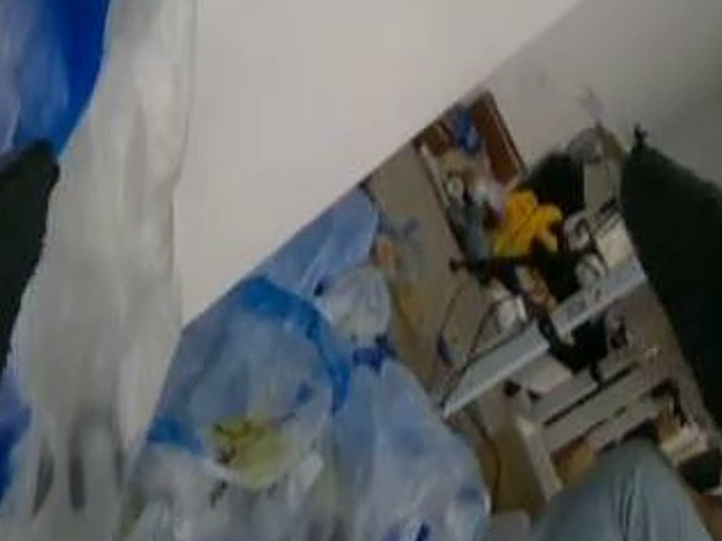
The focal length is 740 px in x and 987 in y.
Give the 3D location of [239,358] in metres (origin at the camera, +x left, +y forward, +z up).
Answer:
(0.161, 0.983, -0.086)

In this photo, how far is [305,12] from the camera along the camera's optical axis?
19.88 inches

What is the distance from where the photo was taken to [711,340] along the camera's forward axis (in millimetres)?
108

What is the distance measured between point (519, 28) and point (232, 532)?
1.856 ft

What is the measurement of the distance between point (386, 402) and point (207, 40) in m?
0.63

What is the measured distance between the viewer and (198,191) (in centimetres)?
60.2

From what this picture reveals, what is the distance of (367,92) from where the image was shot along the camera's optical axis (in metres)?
0.62

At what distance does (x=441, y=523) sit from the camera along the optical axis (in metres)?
1.16

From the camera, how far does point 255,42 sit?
501mm

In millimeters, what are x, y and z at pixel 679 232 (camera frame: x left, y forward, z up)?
(-45, 113, 4)

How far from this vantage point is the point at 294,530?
101.8 cm

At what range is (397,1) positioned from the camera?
1.796 feet

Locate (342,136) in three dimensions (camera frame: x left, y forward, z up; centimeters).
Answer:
(1.6, 65.6, 9.0)

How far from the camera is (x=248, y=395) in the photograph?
38.65 inches
